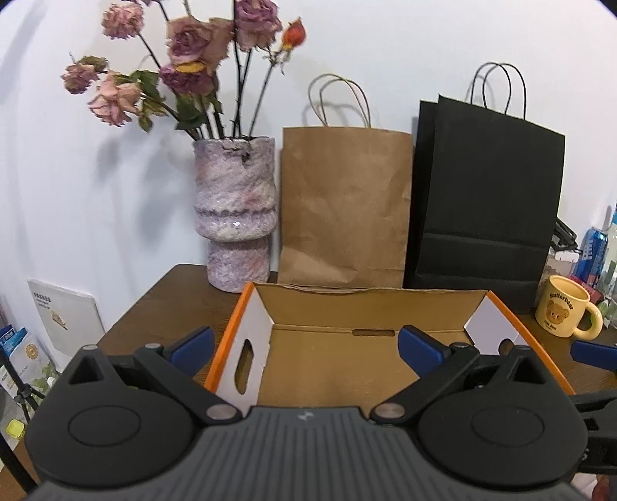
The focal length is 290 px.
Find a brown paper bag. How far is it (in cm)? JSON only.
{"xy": [346, 180], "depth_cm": 42.1}
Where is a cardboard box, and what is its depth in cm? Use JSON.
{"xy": [322, 347], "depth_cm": 34.6}
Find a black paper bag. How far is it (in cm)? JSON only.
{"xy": [487, 169], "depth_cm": 34.5}
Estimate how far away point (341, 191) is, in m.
0.43
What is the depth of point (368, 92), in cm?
41.6
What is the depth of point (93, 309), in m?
0.67
